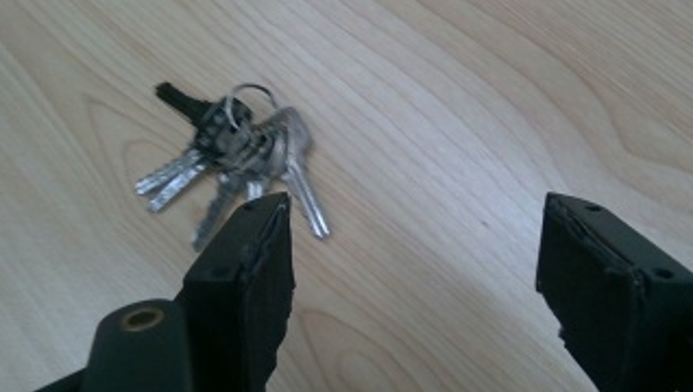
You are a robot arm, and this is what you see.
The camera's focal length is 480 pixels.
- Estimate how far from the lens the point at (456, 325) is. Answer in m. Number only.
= 0.156
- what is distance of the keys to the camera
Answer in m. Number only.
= 0.178
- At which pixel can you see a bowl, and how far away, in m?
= No bowl visible.
